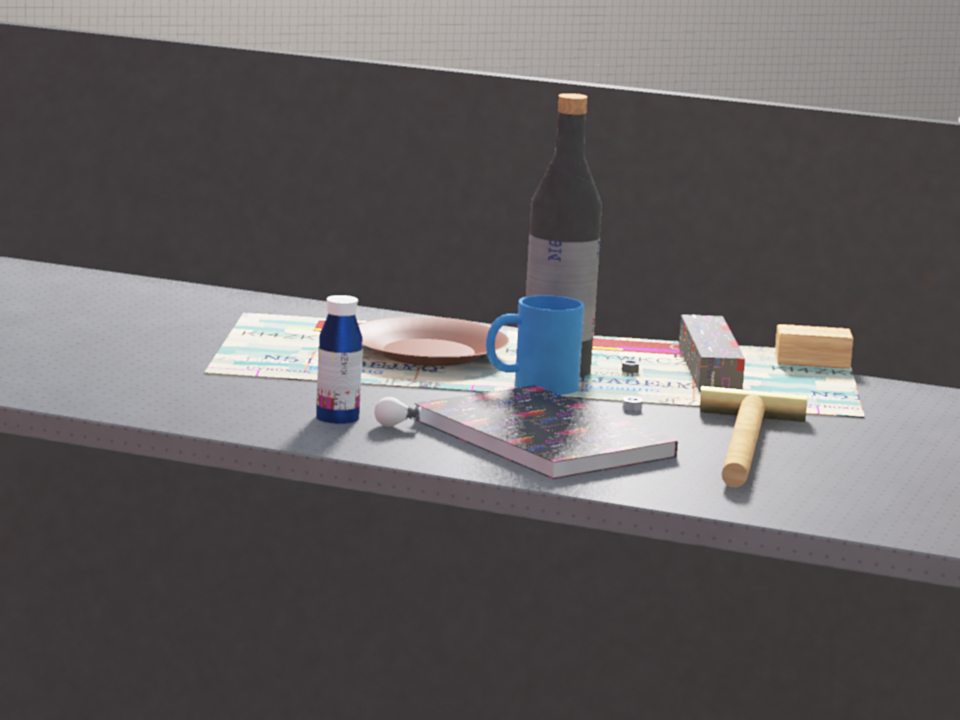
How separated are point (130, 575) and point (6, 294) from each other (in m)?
0.744

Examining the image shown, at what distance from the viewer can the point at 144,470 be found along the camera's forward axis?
3705mm

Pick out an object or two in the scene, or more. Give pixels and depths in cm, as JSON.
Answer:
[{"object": "bottle", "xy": [567, 224], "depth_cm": 282.3}, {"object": "plate", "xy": [429, 340], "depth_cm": 298.1}]

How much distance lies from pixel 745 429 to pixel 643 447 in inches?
4.47

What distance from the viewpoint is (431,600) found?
3.593 m

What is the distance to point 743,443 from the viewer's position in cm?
257.3

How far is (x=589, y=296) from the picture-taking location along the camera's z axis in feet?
9.375

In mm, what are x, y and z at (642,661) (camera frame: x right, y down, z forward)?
(214, 398, 3504)

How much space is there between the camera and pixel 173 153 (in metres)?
3.580

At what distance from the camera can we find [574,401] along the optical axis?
2721 mm

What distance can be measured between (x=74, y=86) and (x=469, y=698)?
0.990 metres

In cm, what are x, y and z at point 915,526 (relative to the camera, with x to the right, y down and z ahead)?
(39.8, 15.2, 242.9)

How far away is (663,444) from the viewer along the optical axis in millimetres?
2594

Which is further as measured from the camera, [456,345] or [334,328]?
[456,345]

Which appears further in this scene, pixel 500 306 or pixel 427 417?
pixel 500 306

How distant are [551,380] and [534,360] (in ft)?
0.091

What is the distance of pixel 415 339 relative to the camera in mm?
2982

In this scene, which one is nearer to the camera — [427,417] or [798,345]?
[427,417]
